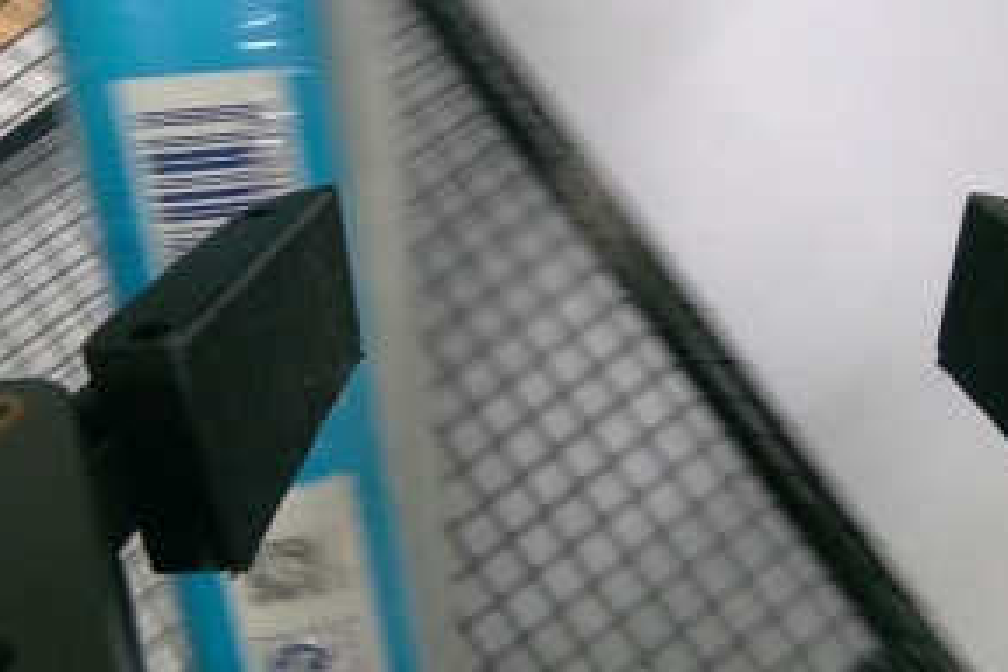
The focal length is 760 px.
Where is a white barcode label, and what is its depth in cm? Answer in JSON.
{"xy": [208, 120], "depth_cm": 12.1}
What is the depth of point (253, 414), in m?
0.08
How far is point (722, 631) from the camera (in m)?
0.23
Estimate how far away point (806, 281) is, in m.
0.24
